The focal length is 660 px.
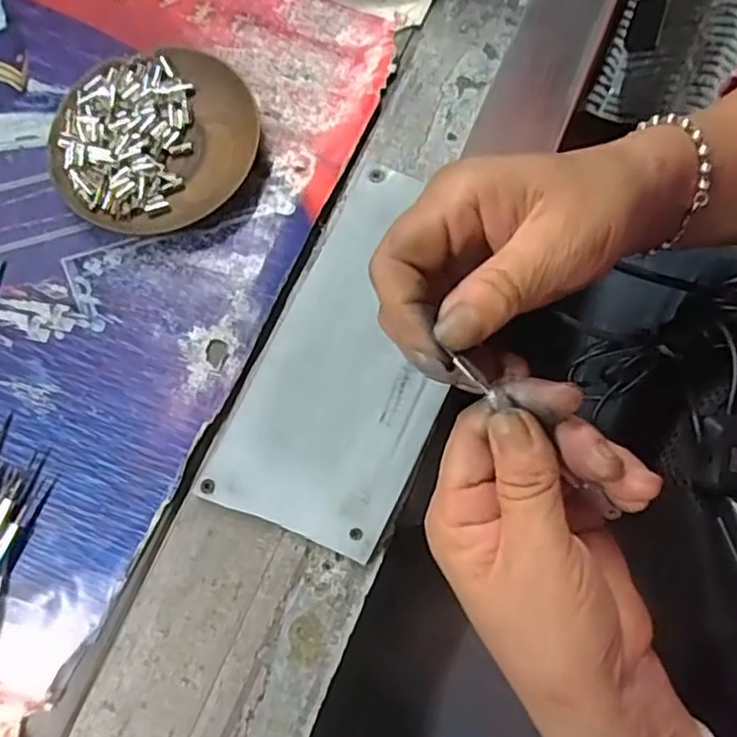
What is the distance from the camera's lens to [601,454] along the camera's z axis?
0.727 feet

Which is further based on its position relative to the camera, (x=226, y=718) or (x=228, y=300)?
(x=228, y=300)

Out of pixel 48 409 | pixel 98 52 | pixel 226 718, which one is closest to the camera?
pixel 226 718

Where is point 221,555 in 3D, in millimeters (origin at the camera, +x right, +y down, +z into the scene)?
(-72, 92, 324)

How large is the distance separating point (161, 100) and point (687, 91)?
888 millimetres

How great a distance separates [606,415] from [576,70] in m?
0.210

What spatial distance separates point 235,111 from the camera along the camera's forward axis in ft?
1.269

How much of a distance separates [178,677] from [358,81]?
0.335 meters

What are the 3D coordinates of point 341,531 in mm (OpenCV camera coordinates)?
(-13, 79, 316)

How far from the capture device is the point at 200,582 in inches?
12.65

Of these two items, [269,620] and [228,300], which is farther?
[228,300]

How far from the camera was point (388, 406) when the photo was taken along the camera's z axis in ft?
1.097

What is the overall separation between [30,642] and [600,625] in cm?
26.2

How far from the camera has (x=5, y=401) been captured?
0.352 meters

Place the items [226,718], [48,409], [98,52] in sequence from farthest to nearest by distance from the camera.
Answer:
[98,52], [48,409], [226,718]

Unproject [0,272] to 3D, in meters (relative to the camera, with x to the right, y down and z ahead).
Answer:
(-0.203, -0.052, 0.373)

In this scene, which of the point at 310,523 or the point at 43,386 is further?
the point at 43,386

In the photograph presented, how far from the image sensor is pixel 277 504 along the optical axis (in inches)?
12.69

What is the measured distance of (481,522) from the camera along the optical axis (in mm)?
236

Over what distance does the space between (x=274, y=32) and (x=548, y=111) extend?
17.2 cm

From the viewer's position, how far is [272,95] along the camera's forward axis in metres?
0.394

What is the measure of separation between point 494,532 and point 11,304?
0.290m

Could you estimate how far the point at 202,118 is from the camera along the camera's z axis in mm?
387
